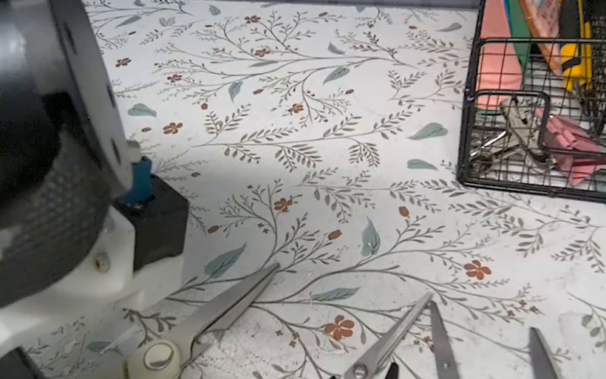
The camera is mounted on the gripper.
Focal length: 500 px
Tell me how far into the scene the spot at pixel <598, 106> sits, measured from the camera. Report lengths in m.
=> Around 0.381 meters.
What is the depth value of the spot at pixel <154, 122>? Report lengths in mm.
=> Around 453 millimeters.
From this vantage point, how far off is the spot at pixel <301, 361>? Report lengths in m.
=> Around 0.266 meters.
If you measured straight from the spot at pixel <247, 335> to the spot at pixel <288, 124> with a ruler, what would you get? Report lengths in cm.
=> Around 19.4 centimeters.
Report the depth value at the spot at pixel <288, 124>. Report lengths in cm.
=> Around 42.6 centimeters.
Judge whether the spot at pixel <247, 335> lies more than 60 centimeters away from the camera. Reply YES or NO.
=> NO.
